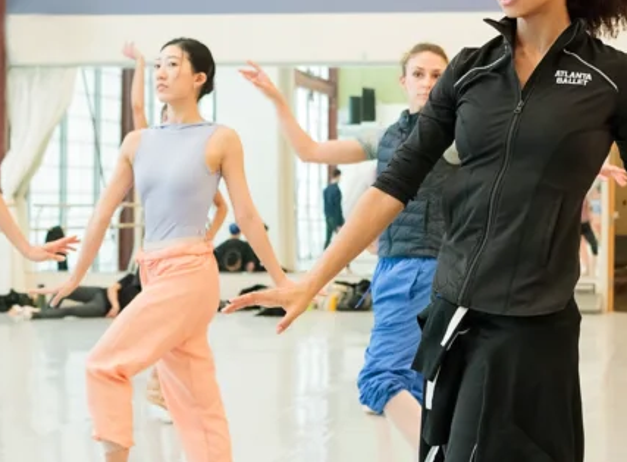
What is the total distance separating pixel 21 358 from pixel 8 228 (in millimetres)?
7026

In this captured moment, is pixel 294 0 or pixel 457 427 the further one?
pixel 294 0

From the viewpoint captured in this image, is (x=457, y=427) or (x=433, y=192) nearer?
(x=457, y=427)

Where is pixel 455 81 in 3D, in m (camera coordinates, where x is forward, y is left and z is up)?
(3.55, -0.30, 0.31)

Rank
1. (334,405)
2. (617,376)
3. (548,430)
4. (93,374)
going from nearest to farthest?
(548,430)
(93,374)
(334,405)
(617,376)

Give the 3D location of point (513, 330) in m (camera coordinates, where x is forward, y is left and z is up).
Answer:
(3.38, -0.40, -0.20)

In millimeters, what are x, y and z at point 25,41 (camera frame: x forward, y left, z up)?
(20222, 3365, 2213)

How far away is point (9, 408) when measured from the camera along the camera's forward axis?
9.52 m

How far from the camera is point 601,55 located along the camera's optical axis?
348cm

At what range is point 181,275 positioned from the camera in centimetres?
584

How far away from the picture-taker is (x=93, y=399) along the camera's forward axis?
571 centimetres

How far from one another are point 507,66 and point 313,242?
17264mm

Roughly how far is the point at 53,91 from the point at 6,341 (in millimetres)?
6489

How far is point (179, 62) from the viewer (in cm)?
585

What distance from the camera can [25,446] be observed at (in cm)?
804

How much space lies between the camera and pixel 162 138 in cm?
593

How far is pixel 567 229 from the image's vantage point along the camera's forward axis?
11.4 ft

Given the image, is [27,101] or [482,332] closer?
[482,332]

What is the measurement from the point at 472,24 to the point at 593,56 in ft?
53.1

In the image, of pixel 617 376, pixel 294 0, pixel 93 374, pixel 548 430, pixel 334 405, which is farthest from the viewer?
pixel 294 0

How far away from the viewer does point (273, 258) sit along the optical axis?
5.88m

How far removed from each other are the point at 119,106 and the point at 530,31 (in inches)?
686

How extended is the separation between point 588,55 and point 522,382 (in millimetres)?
682
